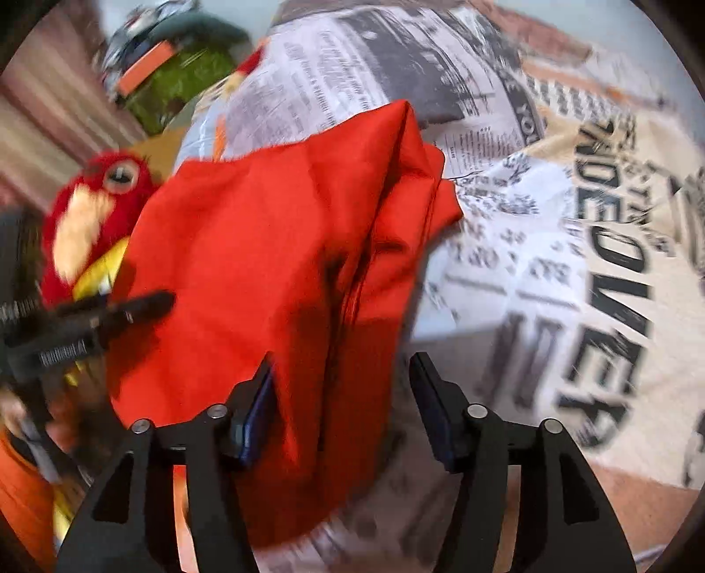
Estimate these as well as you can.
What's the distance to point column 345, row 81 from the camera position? 0.141m
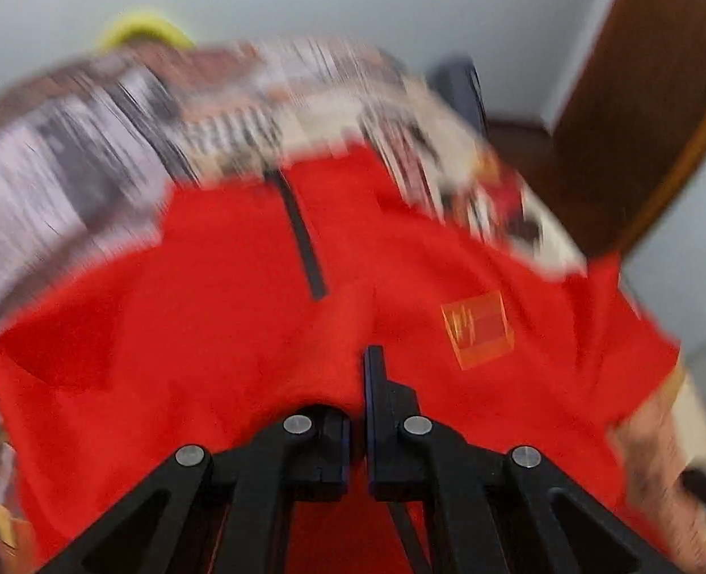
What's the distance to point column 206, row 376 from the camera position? 0.207m
